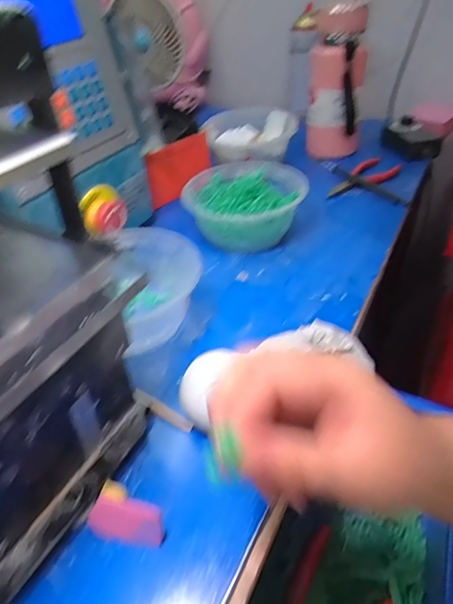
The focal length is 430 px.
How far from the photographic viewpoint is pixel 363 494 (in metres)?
0.187

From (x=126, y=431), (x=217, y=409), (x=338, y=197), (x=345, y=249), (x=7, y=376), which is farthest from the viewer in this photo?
(x=338, y=197)

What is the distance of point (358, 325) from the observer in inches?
15.46

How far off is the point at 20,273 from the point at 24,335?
5.0 centimetres

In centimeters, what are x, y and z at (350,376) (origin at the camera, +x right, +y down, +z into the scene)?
(5.7, 3.4, 20.4)

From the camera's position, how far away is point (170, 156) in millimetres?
546

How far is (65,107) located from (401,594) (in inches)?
19.37

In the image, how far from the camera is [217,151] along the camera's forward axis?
1.962 feet

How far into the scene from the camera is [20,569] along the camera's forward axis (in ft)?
0.774

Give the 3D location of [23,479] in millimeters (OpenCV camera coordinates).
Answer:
(-113, 98, 240)

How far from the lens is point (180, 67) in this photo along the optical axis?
804 mm

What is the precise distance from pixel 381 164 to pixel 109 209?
404 millimetres

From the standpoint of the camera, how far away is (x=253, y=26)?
97.7 cm

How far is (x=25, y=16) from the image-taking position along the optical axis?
0.503 ft

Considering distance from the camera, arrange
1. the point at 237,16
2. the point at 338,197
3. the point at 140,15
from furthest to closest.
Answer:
the point at 237,16 > the point at 140,15 > the point at 338,197

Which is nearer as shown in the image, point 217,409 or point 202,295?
point 217,409

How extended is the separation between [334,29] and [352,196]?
0.769 ft

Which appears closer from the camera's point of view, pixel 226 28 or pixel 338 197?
pixel 338 197

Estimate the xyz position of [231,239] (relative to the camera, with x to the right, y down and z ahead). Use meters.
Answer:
(0.005, -0.068, 0.465)

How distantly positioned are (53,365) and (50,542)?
12.6 centimetres

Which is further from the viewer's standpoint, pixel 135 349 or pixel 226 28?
pixel 226 28

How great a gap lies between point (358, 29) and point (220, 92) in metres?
0.818

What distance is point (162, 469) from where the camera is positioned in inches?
11.68
